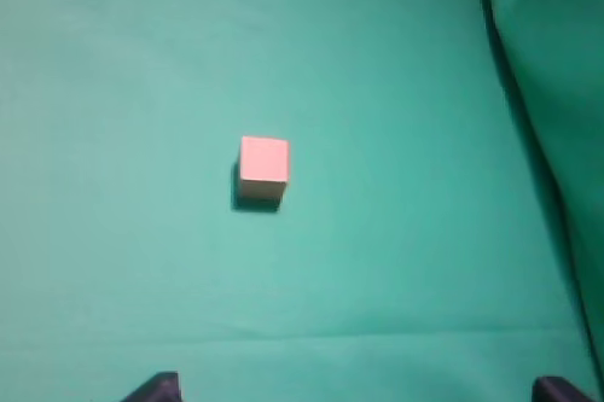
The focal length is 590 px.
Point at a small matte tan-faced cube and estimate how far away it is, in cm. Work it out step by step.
Location: (263, 173)
Edge pixels: (264, 138), (264, 199)
Size in pixels = 199 - 138 = 61 px
Actual size: about 4.0 cm
Depth = focal length * actual size / size in pixels = 590 * 4.0 / 61 = 38.7 cm
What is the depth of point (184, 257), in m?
0.373
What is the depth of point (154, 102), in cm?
40.5
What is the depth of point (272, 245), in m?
0.391
